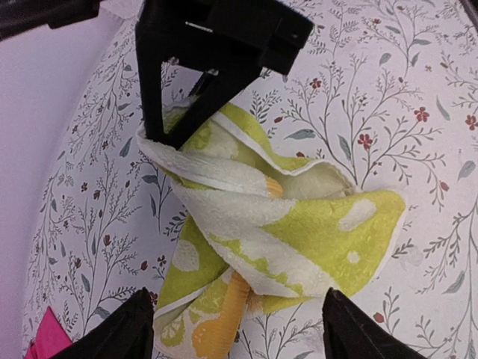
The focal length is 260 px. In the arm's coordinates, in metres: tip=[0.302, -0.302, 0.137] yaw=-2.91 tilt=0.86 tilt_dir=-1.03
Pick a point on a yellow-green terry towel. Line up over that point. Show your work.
Yellow-green terry towel: at (279, 231)
Where the gripper would land: (278, 289)
Error right in the image ≈ 0.008 m
Error up in the image ≈ 0.037 m
Image right, in the arm's axes = (cos(yaw), sin(yaw)) = (cos(-2.91), sin(-2.91)) = (-0.973, -0.230)
Image up, in the arm's axes = (-sin(yaw), cos(yaw)) = (0.230, -0.973)
Move = error right · image right + error up · image up = 0.008 · (-0.973, -0.230) + 0.037 · (0.230, -0.973) = (0.001, -0.038) m
Goal = tip + move = (0.302, -0.302) + (0.001, -0.038) = (0.303, -0.340) m
Distance to move = √(0.001² + (-0.038)²) = 0.038 m
Lined up before the move (within 0.02 m)? 0.038 ≥ 0.02, so no
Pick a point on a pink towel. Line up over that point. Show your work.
Pink towel: at (52, 339)
Where the gripper would land: (278, 289)
Error right in the image ≈ -0.369 m
Error up in the image ≈ -0.133 m
Image right, in the arm's axes = (cos(yaw), sin(yaw)) = (cos(-2.91), sin(-2.91)) = (-0.973, -0.230)
Image up, in the arm's axes = (-sin(yaw), cos(yaw)) = (0.230, -0.973)
Move = error right · image right + error up · image up = -0.369 · (-0.973, -0.230) + (-0.133) · (0.230, -0.973) = (0.328, 0.214) m
Goal = tip + move = (0.302, -0.302) + (0.328, 0.214) = (0.630, -0.088) m
Distance to move = √(0.328² + 0.214²) = 0.392 m
Lined up before the move (within 0.02 m)? 0.392 ≥ 0.02, so no
